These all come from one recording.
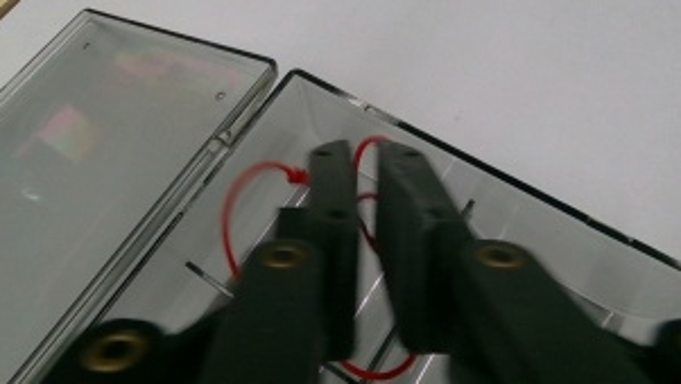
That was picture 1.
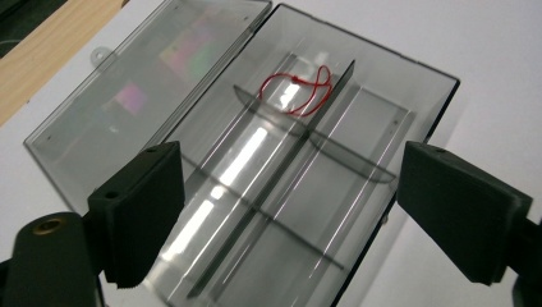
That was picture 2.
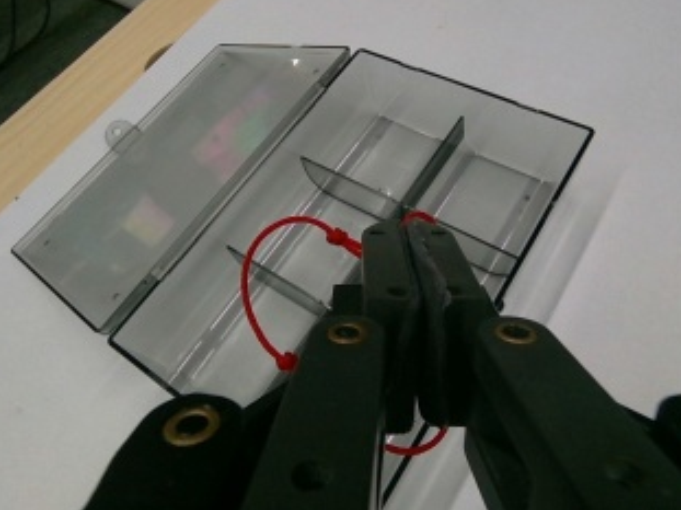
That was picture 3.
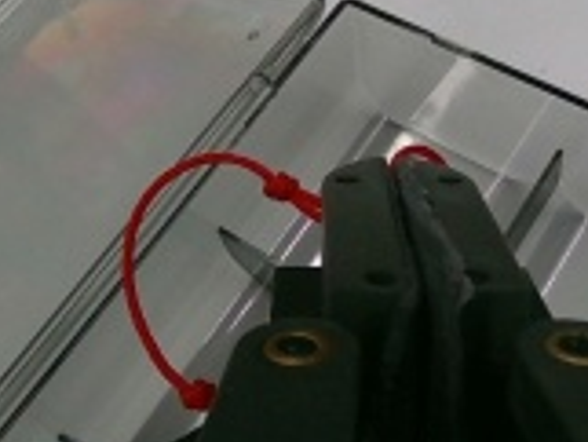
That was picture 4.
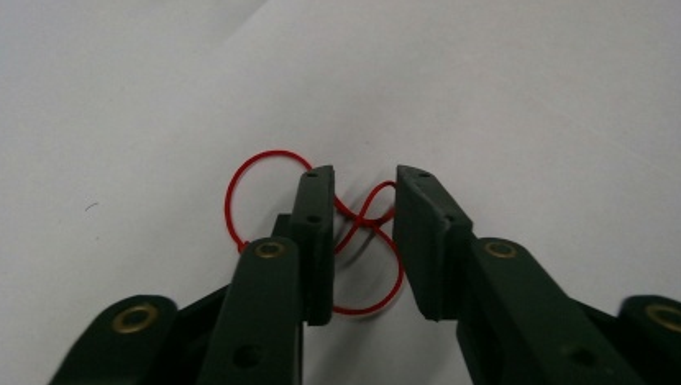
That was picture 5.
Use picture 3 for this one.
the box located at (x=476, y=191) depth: 23.7 cm
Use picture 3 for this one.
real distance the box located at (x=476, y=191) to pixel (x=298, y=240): 9.3 cm
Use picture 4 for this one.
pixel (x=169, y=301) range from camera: 20.5 cm
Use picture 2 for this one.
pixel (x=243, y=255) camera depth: 17.2 cm
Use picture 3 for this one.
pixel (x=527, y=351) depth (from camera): 6.9 cm
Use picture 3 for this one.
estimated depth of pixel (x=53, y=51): 161.6 cm
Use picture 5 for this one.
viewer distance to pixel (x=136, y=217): 11.6 cm
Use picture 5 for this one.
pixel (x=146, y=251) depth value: 11.2 cm
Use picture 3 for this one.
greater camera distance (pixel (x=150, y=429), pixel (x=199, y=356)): Pixel (x=199, y=356)
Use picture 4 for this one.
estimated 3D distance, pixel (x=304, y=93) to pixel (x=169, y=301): 6.3 cm
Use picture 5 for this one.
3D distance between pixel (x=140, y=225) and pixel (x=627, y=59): 17.8 cm
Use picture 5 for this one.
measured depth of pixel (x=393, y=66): 13.0 cm
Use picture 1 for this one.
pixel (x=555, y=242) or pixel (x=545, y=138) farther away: Pixel (x=545, y=138)
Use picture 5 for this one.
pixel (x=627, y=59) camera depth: 12.7 cm
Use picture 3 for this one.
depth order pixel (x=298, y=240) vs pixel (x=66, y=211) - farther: Pixel (x=66, y=211)
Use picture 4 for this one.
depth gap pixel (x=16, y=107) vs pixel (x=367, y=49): 4.6 cm
